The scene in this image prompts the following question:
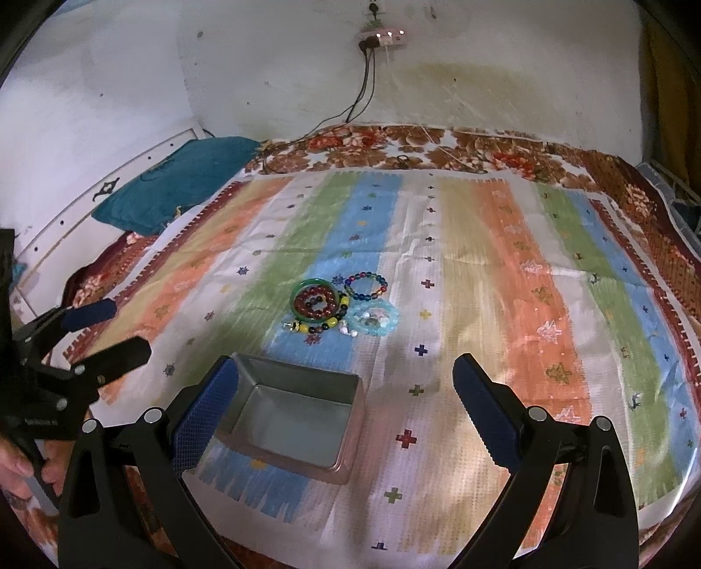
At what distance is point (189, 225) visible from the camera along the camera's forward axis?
27.18 inches

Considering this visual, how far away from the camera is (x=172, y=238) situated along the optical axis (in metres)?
0.644

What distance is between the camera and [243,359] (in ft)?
0.876

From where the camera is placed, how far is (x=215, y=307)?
1.343 feet

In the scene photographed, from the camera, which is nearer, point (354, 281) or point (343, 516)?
point (343, 516)

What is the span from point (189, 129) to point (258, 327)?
1239 mm

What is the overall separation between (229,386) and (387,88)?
105.7 centimetres

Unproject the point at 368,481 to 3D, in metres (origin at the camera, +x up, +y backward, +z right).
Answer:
(-0.181, -0.202, 0.017)

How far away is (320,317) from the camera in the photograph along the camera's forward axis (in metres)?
0.363

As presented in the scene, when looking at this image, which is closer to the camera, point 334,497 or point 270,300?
point 334,497

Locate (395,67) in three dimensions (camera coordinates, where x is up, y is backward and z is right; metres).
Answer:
(0.791, -0.726, 0.166)

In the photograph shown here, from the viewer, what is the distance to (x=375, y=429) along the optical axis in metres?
0.246

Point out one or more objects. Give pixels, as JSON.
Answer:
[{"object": "green bangle", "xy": [302, 302]}]

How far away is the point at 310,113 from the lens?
932 mm

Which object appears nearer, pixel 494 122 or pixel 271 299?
pixel 271 299

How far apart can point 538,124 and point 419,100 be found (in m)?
0.472

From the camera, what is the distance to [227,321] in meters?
0.382

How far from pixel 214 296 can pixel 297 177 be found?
1.710 ft
